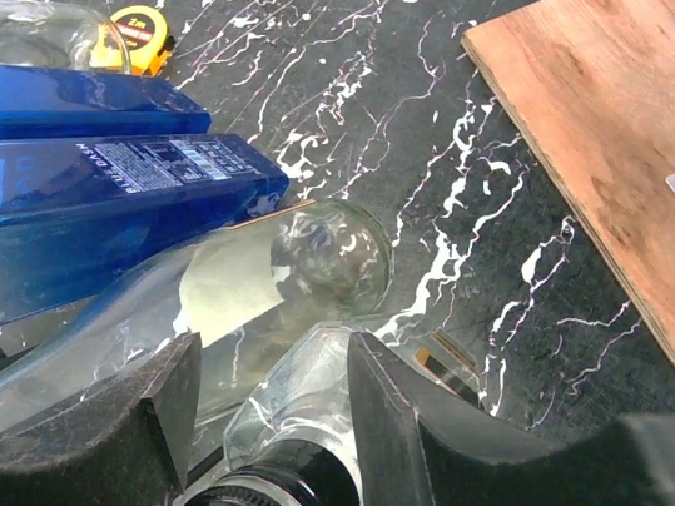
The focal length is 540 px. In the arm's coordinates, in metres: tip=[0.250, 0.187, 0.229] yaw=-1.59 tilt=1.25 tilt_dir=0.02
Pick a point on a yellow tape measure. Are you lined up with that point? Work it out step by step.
Yellow tape measure: pixel (138, 21)
Going straight down, the gripper lands at: (314, 423)
Offset right in the image: about -0.133 m
Offset up in the image: about 0.321 m
Image right, in the arm's axes = (cos(yaw), sin(yaw)) = (cos(-1.59), sin(-1.59)) = (-0.019, -1.000)
Image up, in the arm's axes = (-sin(yaw), cos(yaw)) = (1.000, -0.019)
Move = offset right * image right + offset up * image up = -0.133 * (-0.019, -1.000) + 0.321 * (1.000, -0.019) = (0.324, 0.127) m
Target = tip + move = (0.250, 0.187) + (0.324, 0.127) = (0.574, 0.314) m
Length of the move = sqrt(0.324^2 + 0.127^2) = 0.348 m
Lined up (within 0.02 m)? 0.348 >= 0.02, so no
